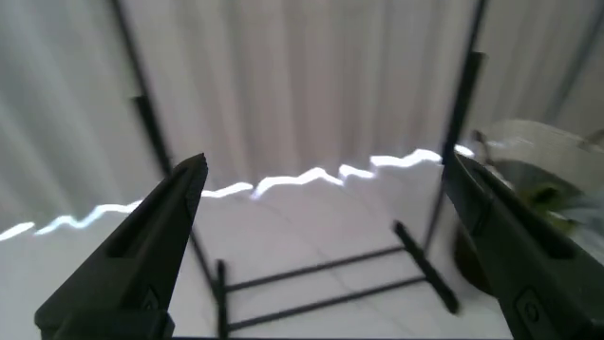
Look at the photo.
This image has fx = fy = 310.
1. I need to know: is the spot at (142, 181) over 7 ft from the camera?
[A] Yes
[B] No
B
2. Out of the spot at (541, 15) and the spot at (352, 311), which one is the farther away?
[A] the spot at (352, 311)
[B] the spot at (541, 15)
B
3. Is the spot at (336, 59) located more distant from the camera compared to the spot at (344, 287)?
[A] No
[B] Yes
B
